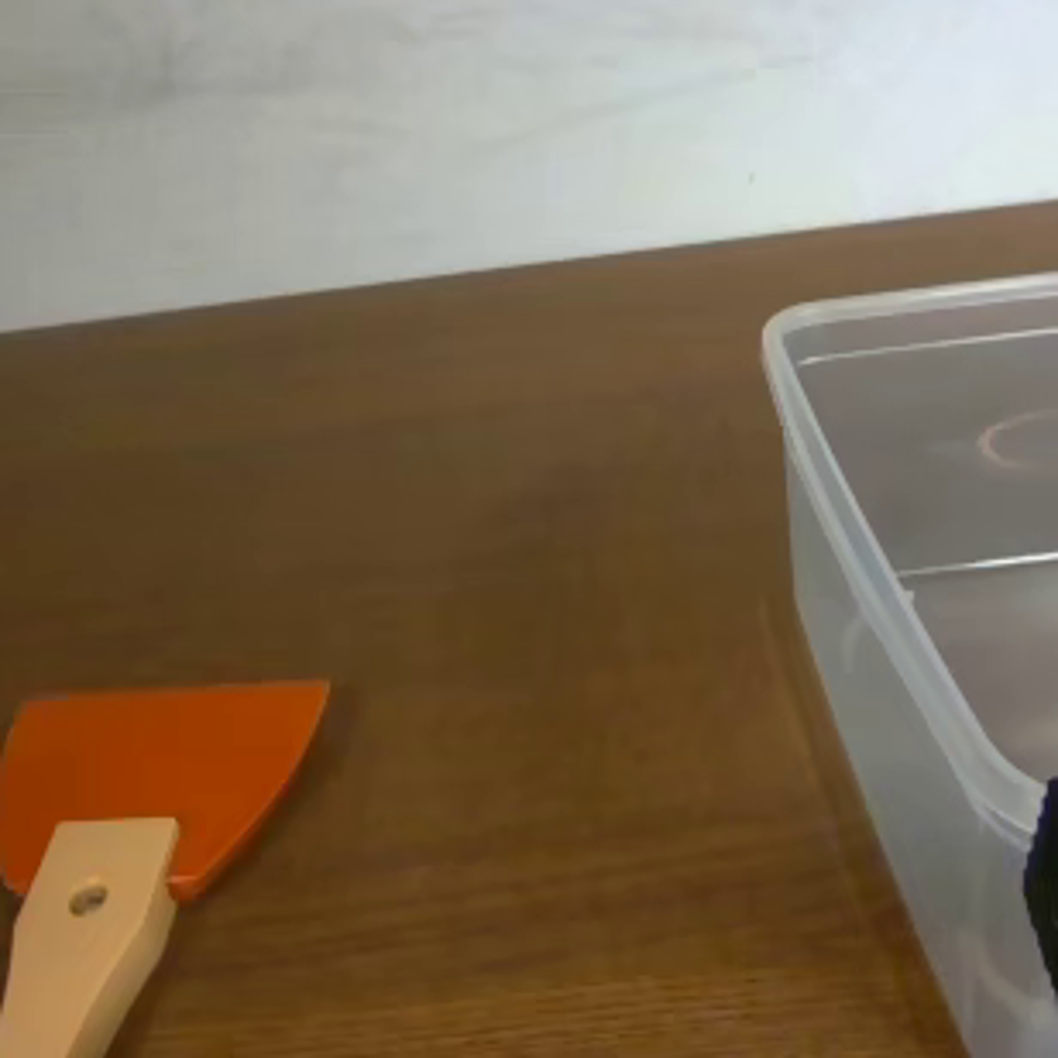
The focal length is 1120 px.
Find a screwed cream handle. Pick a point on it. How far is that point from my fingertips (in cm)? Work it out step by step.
Where the fingertips would meet: at (501, 838), depth ~ 9.5 cm
Screwed cream handle: at (91, 925), depth ~ 26.9 cm
Forward = object depth - fingertip depth = 26.9 - 9.5 = 17.4 cm
Right of the fingertips ~ -10.2 cm
Down from the fingertips ~ 8.3 cm
Straight-line distance = sqrt(forward**2 + right**2 + down**2) = sqrt(17.4**2 + (-10.2)**2 + 8.3**2) = 21.8 cm
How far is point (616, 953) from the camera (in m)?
0.266
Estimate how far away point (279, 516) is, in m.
0.439
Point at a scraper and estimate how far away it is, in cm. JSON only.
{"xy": [145, 771], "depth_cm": 31.2}
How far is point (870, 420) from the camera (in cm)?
33.7
